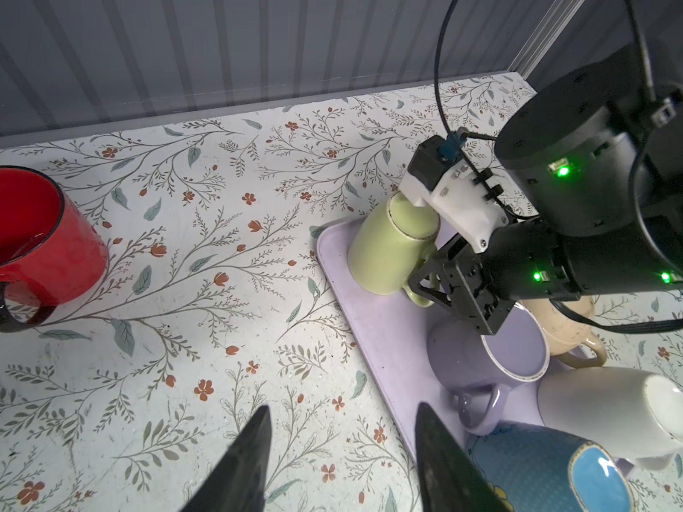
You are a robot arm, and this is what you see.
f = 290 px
> Suppose the planner flips the frame vertically. Which side, right or left, holds the red mug near <16, 242>?
left
> Would at least one of these be false in the camera view: 'the red mug near <16, 242> is left of the gripper', 'the gripper is right of the red mug near <16, 242>'?
no
> If you convert top-origin pixel y to y-up coordinates using y' = height - y, which has the smaller y', the handle near <480, 427> or the pale green mug near <392, 248>?
the handle
> Turn the image a quarter turn anticlockwise: which of the handle near <480, 427> or the pale green mug near <392, 248> is then nearer the right-hand edge?
the handle
> If this image is rotated 90 degrees counterclockwise, would the handle near <480, 427> end up below or above the gripper?
above
